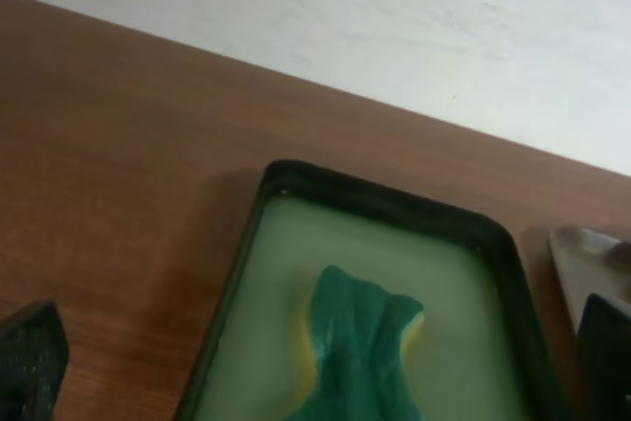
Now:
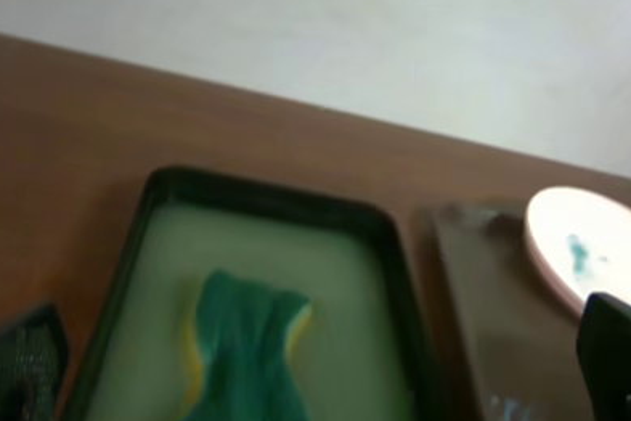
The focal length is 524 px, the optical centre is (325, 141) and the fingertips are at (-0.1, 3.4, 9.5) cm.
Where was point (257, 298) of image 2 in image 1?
[371, 297]
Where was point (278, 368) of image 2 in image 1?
[392, 372]
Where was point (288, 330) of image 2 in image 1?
[401, 335]
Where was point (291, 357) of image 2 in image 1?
[404, 362]
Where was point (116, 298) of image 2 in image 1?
[234, 282]
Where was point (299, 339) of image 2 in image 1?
[411, 346]
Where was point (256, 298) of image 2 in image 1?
[370, 297]
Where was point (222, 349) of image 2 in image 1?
[336, 344]
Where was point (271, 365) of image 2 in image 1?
[384, 367]
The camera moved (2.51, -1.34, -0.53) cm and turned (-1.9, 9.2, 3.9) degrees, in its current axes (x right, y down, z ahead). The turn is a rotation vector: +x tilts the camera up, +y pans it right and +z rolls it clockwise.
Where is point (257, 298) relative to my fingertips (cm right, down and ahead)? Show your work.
Match in image 1: (371, 297)
Lens distortion: small
Corrected for the turn = (371, 297) rotated by (1.9, -9.2, -3.9) degrees = (297, 277)
Shift in x = 297 − 257 = 40 px
Pixels from centre = 297 − 325 = -28 px
Depth = (focal length × move right − pixels from centre × move ahead) / shift = (524 × 2.51 − (-28) × (-0.53)) / 40 = (1315.24 − 14.84) / 40 = 1300.4 / 40 = 32.5 cm
Right of the camera = (x − centre x) × depth / focal length = (257 − 325) × 32.5 / 524 = -4.2 cm
Down from the camera = (y − centre y) × depth / focal length = (298 − 141) × 32.5 / 524 = 9.7 cm
Offset = (right, down, depth) − fingertips = (-4.2, 9.7, 32.5) − (-0.1, 3.4, 9.5) = (-4.1, 6.3, 23.0) cm
Would closing now pinch that exact spot? no
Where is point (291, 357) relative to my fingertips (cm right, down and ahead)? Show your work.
Match in image 1: (404, 362)
Lens distortion: small
Corrected for the turn = (404, 362) rotated by (1.9, -9.2, -3.9) degrees = (333, 336)
Shift in x = 333 − 291 = 42 px
Pixels from centre = 333 − 325 = 8 px
Depth = (focal length × move right − pixels from centre × move ahead) / shift = (524 × 2.51 − 8 × (-0.53)) / 42 = (1315.24 − (-4.24)) / 42 = 1319.48 / 42 = 31.4 cm
Right of the camera = (x − centre x) × depth / focal length = (291 − 325) × 31.4 / 524 = -2.0 cm
Down from the camera = (y − centre y) × depth / focal length = (357 − 141) × 31.4 / 524 = 12.9 cm
Offset = (right, down, depth) − fingertips = (-2.0, 12.9, 31.4) − (-0.1, 3.4, 9.5) = (-1.9, 9.5, 21.9) cm
Would closing now pinch that exact spot? no
